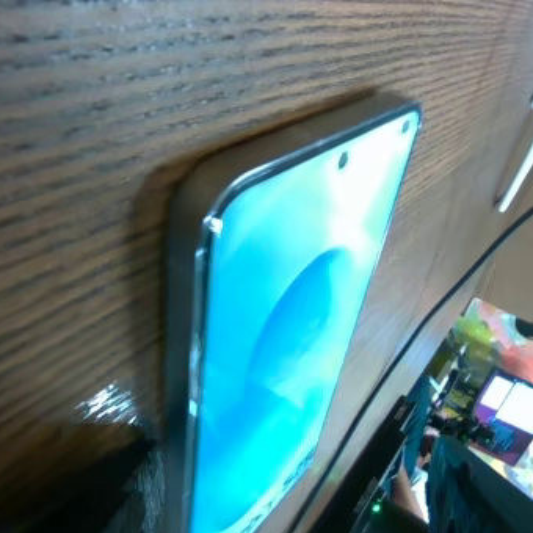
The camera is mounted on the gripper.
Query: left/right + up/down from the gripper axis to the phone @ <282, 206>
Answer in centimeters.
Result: Shift 0.1 cm left and 4.8 cm up.
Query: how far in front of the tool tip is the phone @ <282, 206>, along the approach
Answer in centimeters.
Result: That'd be 0.6 cm.
